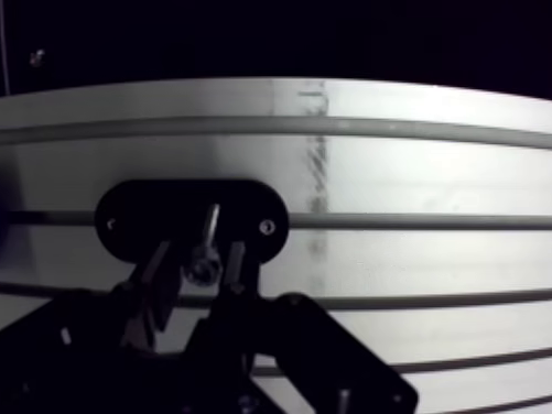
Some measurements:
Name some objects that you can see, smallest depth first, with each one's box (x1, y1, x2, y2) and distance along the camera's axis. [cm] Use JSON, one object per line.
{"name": "metal bolt", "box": [183, 204, 223, 286], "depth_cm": 17.2}
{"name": "metal bolt", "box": [30, 48, 45, 68], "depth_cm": 19.6}
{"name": "black oval mounting plate", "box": [95, 179, 290, 263], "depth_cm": 21.2}

